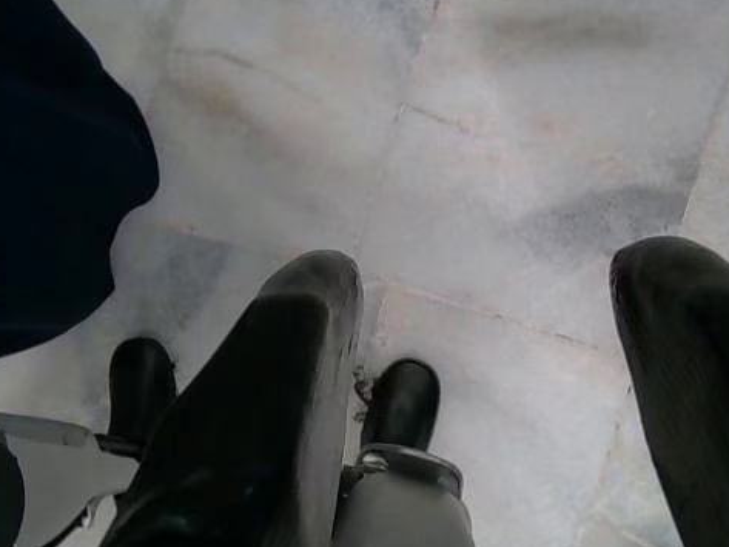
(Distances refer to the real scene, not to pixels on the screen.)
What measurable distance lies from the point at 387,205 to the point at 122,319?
317 millimetres

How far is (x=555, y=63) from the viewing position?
0.649m

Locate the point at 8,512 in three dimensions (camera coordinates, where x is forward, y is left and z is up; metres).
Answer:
(0.428, 0.235, -0.158)

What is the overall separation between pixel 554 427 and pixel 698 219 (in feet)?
0.879

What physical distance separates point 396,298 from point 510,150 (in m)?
0.201

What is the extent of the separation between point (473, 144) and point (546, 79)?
10.4 centimetres

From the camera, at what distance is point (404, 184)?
67.1cm

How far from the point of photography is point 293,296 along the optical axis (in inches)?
3.00

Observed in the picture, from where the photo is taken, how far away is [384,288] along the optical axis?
0.668 meters

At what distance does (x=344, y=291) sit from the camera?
0.084 m

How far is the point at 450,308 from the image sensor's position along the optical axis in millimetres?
657

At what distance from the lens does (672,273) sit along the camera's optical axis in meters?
0.083

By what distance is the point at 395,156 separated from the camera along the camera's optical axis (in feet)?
2.203

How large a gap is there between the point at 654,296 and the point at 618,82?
0.642 m

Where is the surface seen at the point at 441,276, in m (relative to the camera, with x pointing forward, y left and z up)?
(0.659, -0.083, -0.003)

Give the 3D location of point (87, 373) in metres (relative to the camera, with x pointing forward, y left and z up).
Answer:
(0.700, 0.302, -0.109)

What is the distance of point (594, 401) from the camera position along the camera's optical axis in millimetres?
635

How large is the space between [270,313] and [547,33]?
2.192 ft
